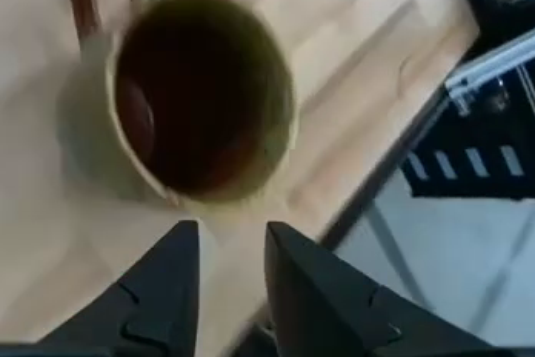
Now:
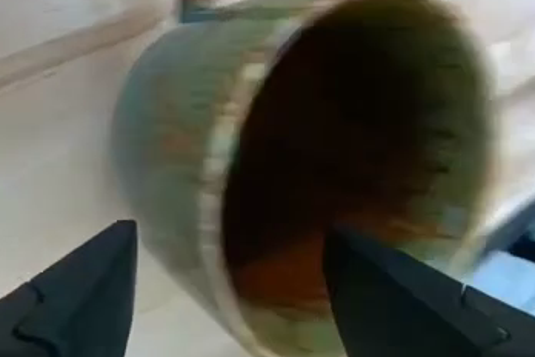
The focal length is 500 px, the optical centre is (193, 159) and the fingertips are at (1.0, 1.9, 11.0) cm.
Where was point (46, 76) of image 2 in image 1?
[5, 111]
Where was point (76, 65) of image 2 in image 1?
[23, 101]
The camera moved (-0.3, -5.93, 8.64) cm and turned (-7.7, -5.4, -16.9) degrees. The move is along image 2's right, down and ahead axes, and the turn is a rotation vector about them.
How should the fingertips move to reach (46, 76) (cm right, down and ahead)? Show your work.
In image 1: (5, 111)
Lens distortion: small
Without the rotation = (5, 111) rotated by (7.7, 5.4, 16.9) degrees = (84, -1)
Parallax in y = -1 - 76 = -77 px
Pixels from centre = -1 - 159 = -160 px
Depth = (focal length * move down - pixels from centre * move ahead) / parallax = (500 * (-5.93) - (-160) * 8.64) / (-77) = (-2965 - (-1382.4)) / (-77) = -1582.6 / (-77) = 20.6 cm
Right of the camera = (x - centre x) * depth / focal length = (46 - 193) * 20.6 / 500 = -6.1 cm
Down from the camera = (y - centre y) * depth / focal length = (76 - 159) * 20.6 / 500 = -3.4 cm
From the fingertips = (right, down, depth) - fingertips = (-6.1, -3.4, 20.6) - (1.0, 1.9, 11.0) = (-7.1, -5.3, 9.6) cm
Between the fingers? no
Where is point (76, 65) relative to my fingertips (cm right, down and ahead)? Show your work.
In image 1: (23, 101)
Lens distortion: small
Without the rotation = (23, 101) rotated by (7.7, 5.4, 16.9) degrees = (103, -6)
Parallax in y = -6 - 65 = -71 px
Pixels from centre = -6 - 159 = -165 px
Depth = (focal length * move down - pixels from centre * move ahead) / parallax = (500 * (-5.93) - (-165) * 8.64) / (-71) = (-2965 - (-1425.6)) / (-71) = -1539.4 / (-71) = 21.7 cm
Right of the camera = (x - centre x) * depth / focal length = (76 - 193) * 21.7 / 500 = -5.1 cm
Down from the camera = (y - centre y) * depth / focal length = (65 - 159) * 21.7 / 500 = -4.1 cm
From the fingertips = (right, down, depth) - fingertips = (-5.1, -4.1, 21.7) - (1.0, 1.9, 11.0) = (-6.1, -6.0, 10.7) cm
Between the fingers? no
